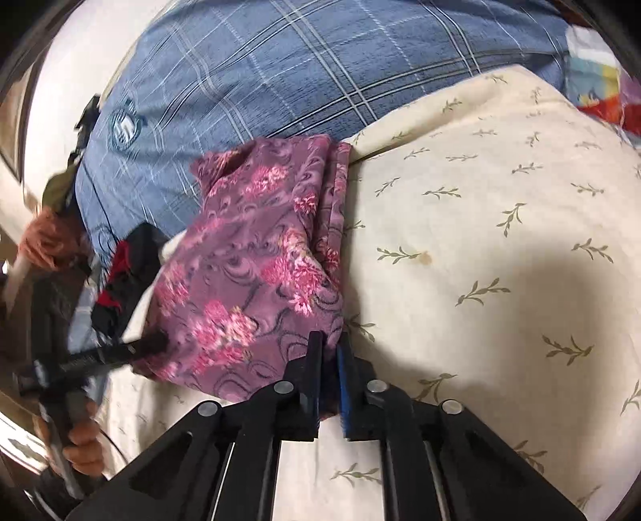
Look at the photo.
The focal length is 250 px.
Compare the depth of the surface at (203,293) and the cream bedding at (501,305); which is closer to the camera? cream bedding at (501,305)
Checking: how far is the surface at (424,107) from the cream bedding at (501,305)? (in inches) 8.7
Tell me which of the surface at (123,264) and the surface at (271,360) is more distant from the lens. surface at (123,264)
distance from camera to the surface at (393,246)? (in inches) 5.8
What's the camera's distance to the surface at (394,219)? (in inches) 6.3
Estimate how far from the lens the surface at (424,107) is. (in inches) 7.9
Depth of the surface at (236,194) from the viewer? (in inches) 9.4
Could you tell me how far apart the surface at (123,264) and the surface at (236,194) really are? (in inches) 17.4
